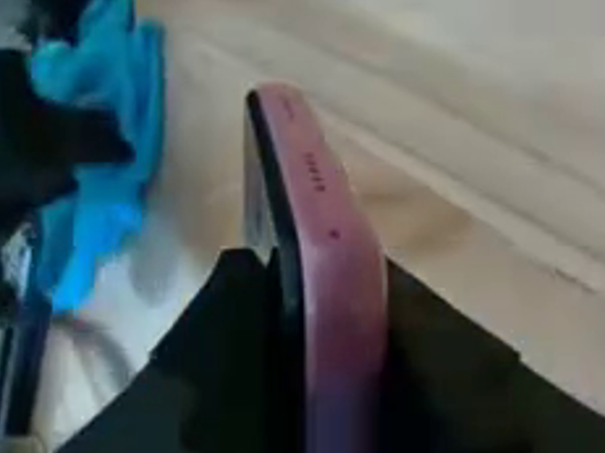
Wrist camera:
Looking at this photo, what's the depth of the slab at <318, 344>, in meters?
0.078
depth check: the point at <216, 58> beyond the point at <294, 1>? (yes/no)
yes
Hey, which is nearer the camera, the point at <82, 90> or the point at <546, 257>?
point at <546, 257>
Check whether the distance from the camera to the point at <488, 352> is below 0.03 m. (yes/no)
no
Looking at this photo, what's the depth of the point at <519, 14>, in meters?
0.227
